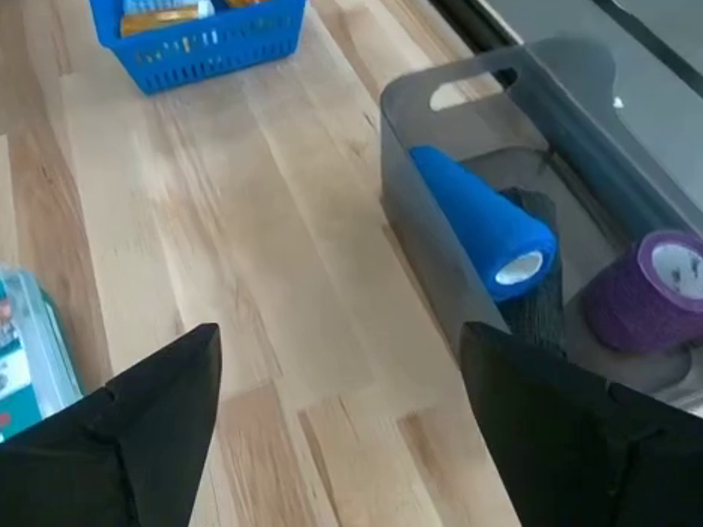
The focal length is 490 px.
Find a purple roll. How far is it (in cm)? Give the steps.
Location: (663, 292)
Edges: (624, 254), (696, 341)
Apparent size = sqrt((696 - 624)^2 + (341 - 254)^2) = 113 px
Real size: about 5.5 cm
Distance from the camera = focal length * real size / apparent size = 490 * 5.5 / 113 = 23.8 cm
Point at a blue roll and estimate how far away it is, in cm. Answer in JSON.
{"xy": [478, 222], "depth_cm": 23.1}
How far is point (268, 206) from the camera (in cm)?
32.6
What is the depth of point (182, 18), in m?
0.377
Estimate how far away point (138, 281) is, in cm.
30.2
